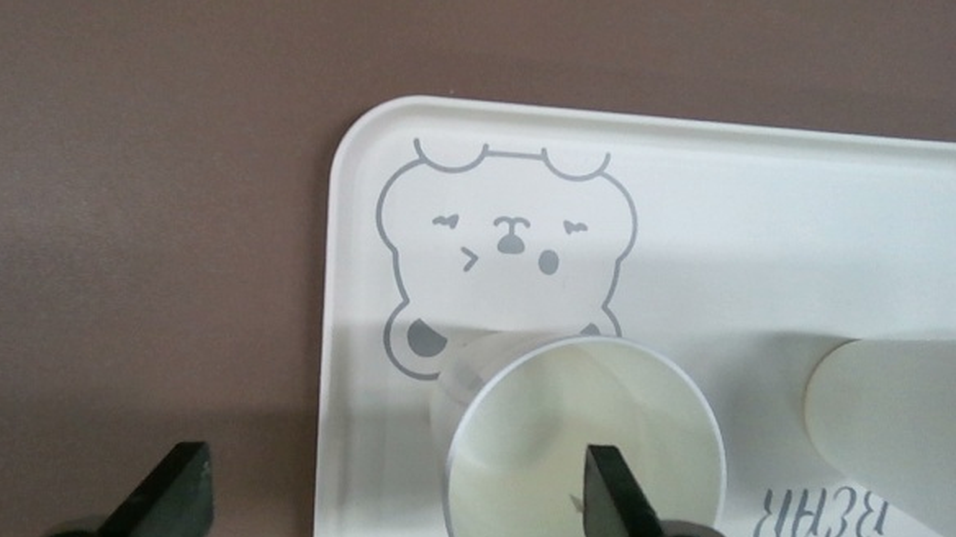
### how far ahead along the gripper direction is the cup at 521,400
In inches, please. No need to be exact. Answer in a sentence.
The forward distance from the fingertips along the gripper's pointing direction to the cup at 521,400 is 3 inches.

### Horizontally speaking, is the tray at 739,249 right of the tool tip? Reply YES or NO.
YES

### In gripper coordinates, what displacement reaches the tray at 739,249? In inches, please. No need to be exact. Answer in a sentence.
The fingertips will meet the tray at 739,249 after a gripper-frame move of 5 inches to the right, 2 inches up and 4 inches forward.

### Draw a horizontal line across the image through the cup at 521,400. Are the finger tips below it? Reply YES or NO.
YES.

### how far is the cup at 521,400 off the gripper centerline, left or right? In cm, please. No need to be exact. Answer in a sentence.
The side offset from the fingertips to the cup at 521,400 works out to 4 centimeters to the right.

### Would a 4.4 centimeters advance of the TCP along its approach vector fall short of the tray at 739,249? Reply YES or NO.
YES

